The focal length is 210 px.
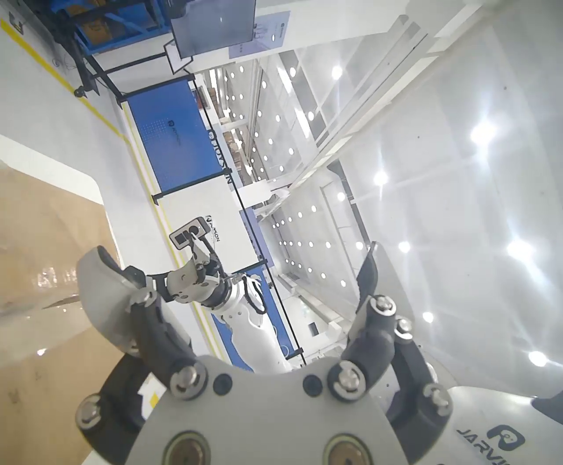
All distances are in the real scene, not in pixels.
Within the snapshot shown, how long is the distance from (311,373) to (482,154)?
533.7 centimetres

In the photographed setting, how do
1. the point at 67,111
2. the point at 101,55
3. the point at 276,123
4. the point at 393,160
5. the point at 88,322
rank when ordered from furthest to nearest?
the point at 276,123, the point at 393,160, the point at 101,55, the point at 67,111, the point at 88,322

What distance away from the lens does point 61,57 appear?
163.1 cm

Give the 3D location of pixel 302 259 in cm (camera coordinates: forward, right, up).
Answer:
(832.3, 131.8, -92.0)

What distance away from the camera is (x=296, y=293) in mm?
7803

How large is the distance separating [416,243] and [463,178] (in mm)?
1690

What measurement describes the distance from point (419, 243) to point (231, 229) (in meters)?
4.502

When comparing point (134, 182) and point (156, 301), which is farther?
point (134, 182)

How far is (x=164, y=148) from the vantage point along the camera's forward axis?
2885mm

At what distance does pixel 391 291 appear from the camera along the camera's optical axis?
0.323ft

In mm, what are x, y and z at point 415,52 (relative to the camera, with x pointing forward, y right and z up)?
(3182, 2395, 3013)

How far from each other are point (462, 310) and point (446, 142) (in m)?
3.559

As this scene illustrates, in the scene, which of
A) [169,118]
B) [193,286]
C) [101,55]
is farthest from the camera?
[169,118]

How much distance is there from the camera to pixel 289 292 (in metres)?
7.794

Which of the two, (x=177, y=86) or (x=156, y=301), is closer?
(x=156, y=301)

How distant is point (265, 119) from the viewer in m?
6.372

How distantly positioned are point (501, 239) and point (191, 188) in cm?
541.7

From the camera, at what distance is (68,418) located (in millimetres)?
133

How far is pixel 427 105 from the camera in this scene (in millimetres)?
3870

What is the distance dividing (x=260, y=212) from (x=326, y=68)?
4.631 m

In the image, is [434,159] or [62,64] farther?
[434,159]

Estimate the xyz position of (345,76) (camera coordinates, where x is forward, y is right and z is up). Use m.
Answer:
(4.363, 1.624, 3.423)

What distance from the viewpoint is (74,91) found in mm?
1727
